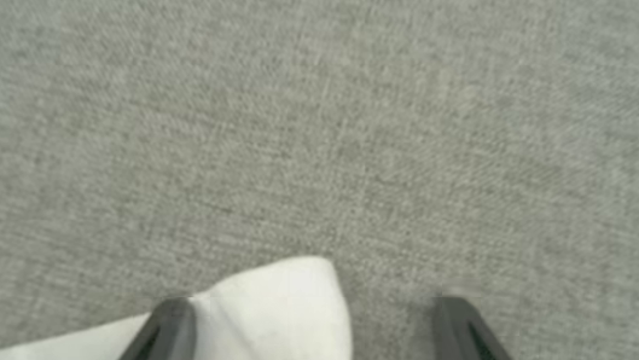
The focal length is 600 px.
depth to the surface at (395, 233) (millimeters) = 110
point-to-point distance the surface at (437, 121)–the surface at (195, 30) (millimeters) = 51
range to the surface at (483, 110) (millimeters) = 122
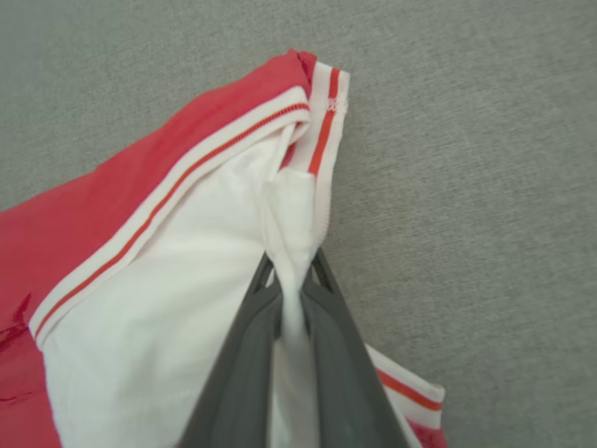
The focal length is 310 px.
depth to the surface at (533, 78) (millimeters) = 139
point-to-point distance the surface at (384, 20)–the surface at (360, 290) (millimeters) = 135
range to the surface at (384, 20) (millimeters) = 156
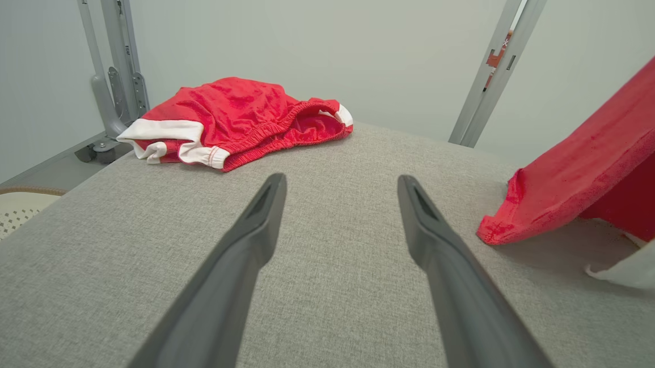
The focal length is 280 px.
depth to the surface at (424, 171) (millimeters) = 358
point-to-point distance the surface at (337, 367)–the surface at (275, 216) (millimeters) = 139
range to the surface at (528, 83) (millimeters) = 644
